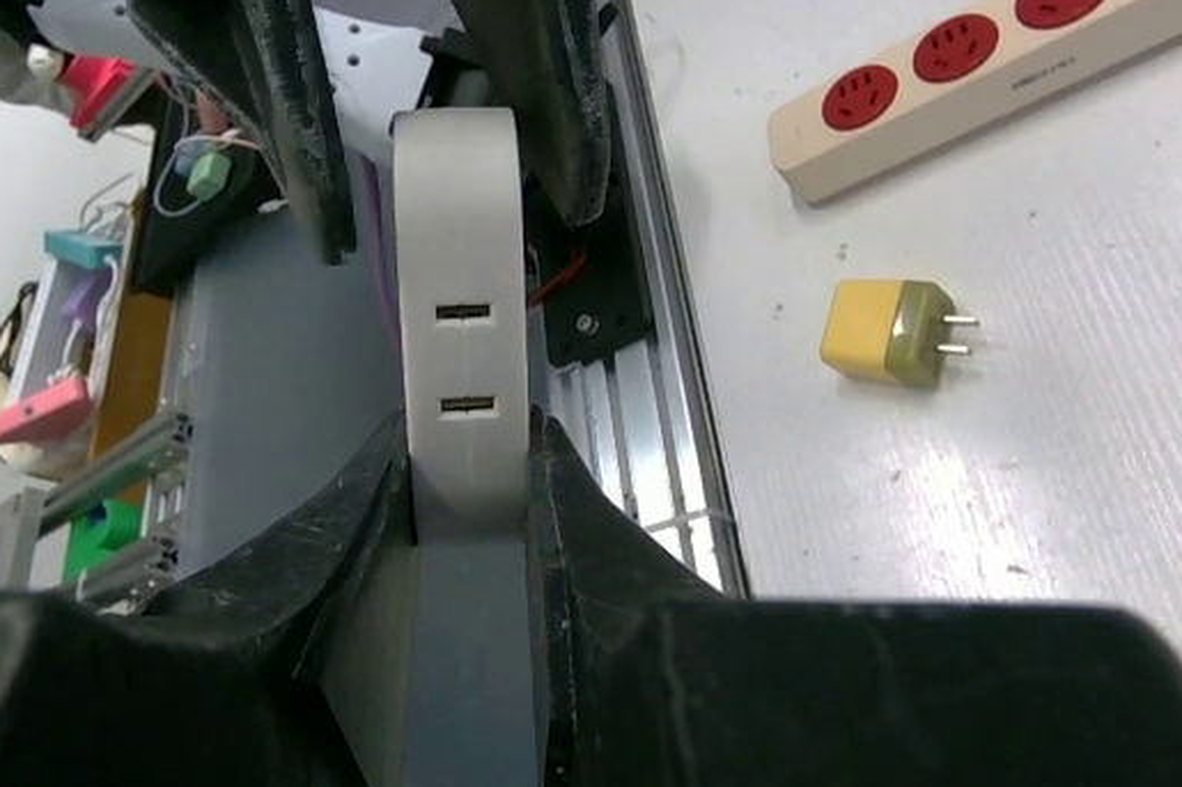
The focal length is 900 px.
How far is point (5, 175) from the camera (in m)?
1.810
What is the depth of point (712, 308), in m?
0.481
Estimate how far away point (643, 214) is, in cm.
53.4
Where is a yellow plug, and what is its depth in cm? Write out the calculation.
Pixel: (887, 333)
Opposite edges: (829, 321), (949, 338)
Apparent size = √((949 - 829)² + (338 - 321)²) = 121 px
Physical size ≈ 4.9 cm
Depth = focal length × physical size / apparent size = 900 × 4.9 / 121 = 36.4 cm
